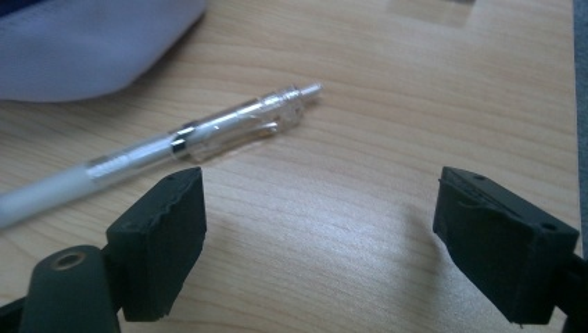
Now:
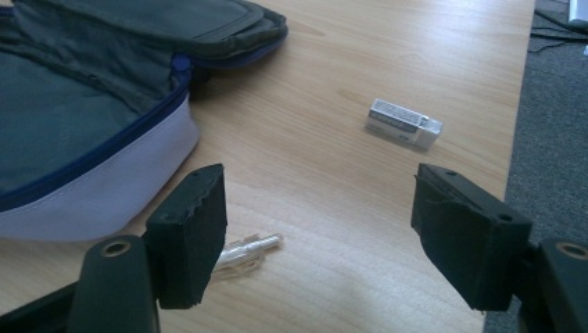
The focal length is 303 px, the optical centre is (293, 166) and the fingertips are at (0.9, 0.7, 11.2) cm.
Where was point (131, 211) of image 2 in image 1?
[132, 67]
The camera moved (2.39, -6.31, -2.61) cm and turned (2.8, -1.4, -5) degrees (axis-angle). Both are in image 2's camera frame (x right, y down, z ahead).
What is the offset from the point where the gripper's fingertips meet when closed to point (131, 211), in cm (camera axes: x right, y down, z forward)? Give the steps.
Same point in image 1: (132, 67)
Lens distortion: small
Without the rotation = (132, 67) rotated by (-2.8, 1.4, 5) degrees = (152, 71)
Parallax in y = 71 - 211 = -140 px
Pixels from centre = 71 - 166 = -95 px
Depth = (focal length × move down - pixels from centre × move ahead) / parallax = (303 × (-6.31) - (-95) × (-2.61)) / (-140) = (-1911.93 - 247.95) / (-140) = -2159.88 / (-140) = 15.4 cm
Right of the camera = (x - centre x) × depth / focal length = (131 - 293) × 15.4 / 303 = -8.2 cm
Down from the camera = (y - centre y) × depth / focal length = (211 - 166) × 15.4 / 303 = 2.3 cm
Offset = (right, down, depth) - fingertips = (-8.2, 2.3, 15.4) - (0.9, 0.7, 11.2) = (-9.1, 1.6, 4.2) cm
Between the fingers? no
